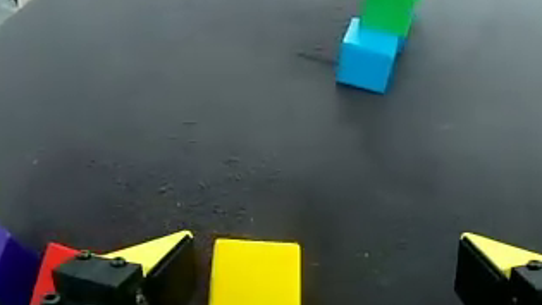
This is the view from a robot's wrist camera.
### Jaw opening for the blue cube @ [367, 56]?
31mm

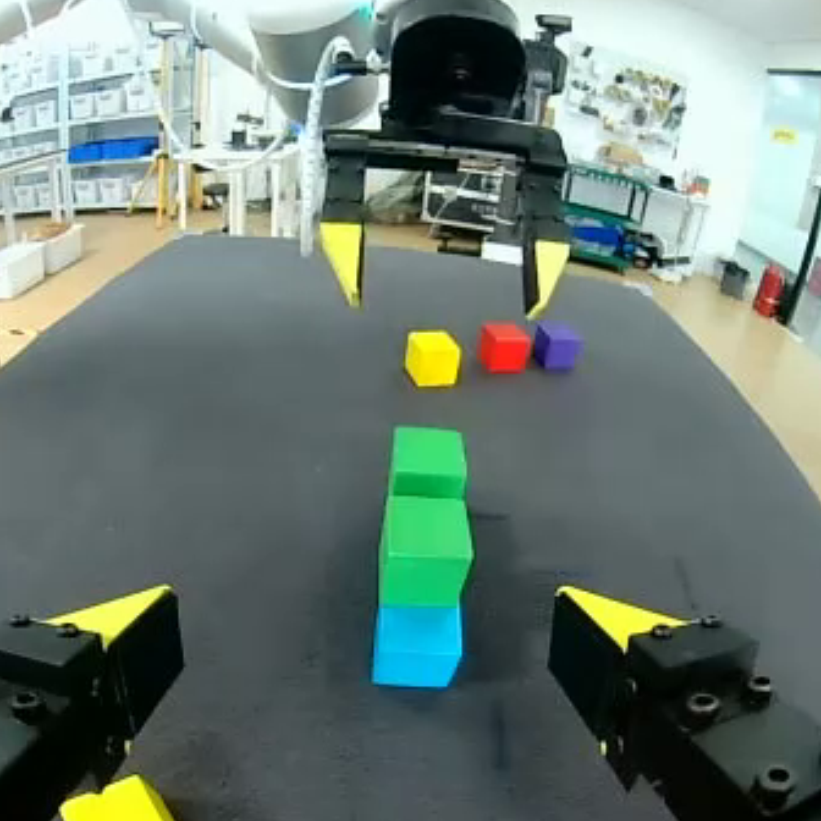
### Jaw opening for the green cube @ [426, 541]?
31mm

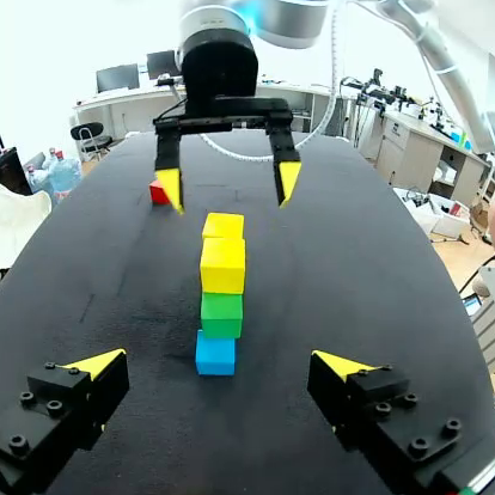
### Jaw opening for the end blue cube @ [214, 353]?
30mm

